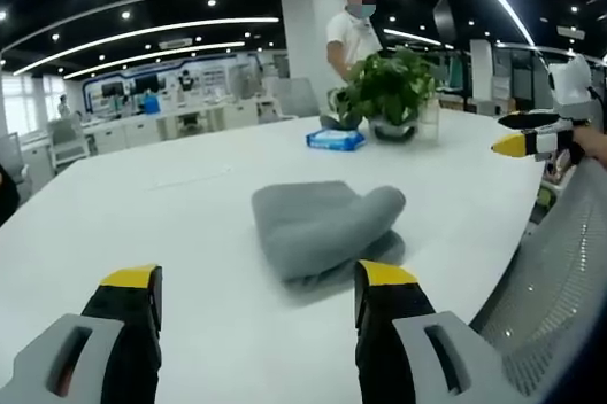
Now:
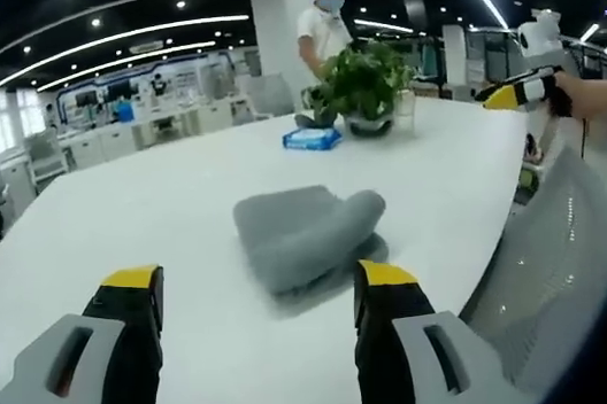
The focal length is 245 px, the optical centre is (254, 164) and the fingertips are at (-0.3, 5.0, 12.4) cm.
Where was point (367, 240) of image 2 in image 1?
[382, 237]
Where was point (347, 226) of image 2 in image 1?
[364, 221]
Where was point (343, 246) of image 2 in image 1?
[359, 239]
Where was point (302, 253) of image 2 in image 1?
[318, 243]
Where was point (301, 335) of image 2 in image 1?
[310, 327]
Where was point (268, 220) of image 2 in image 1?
[285, 210]
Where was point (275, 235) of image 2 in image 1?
[291, 224]
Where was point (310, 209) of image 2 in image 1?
[328, 202]
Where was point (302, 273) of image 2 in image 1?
[316, 263]
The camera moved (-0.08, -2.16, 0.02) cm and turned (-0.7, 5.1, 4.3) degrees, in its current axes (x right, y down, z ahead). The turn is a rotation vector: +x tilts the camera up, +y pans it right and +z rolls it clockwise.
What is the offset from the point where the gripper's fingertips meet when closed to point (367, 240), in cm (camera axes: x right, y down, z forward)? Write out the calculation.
Match in image 1: (382, 237)
Lens distortion: noticeable, but triangulation still works here
Without the rotation = (382, 237) rotated by (0.7, -5.1, -4.3) degrees = (360, 222)
Parallax in y = 222 - 240 = -18 px
Pixels from centre = 222 - 164 = 58 px
Depth = (focal length * move down - pixels from centre * move ahead) / parallax = (245 * (-2.16) - 58 * 0.02) / (-18) = (-529.2 - 1.16) / (-18) = -530.36 / (-18) = 29.5 cm
Right of the camera ~ 15.4 cm
Down from the camera ~ 10.4 cm
From the fingertips = (right, down, depth) - fingertips = (15.4, 10.4, 29.5) - (-0.3, 5.0, 12.4) = (15.7, 5.4, 17.1) cm
Between the fingers? no
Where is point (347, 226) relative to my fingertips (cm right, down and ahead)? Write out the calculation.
Match in image 1: (364, 221)
Lens distortion: too large to triangulate
Depth ~ 27.0 cm
Right of the camera ~ 11.2 cm
Down from the camera ~ 7.5 cm
From the fingertips = (right, down, depth) - fingertips = (11.2, 7.5, 27.0) - (-0.3, 5.0, 12.4) = (11.5, 2.5, 14.6) cm
Between the fingers? no
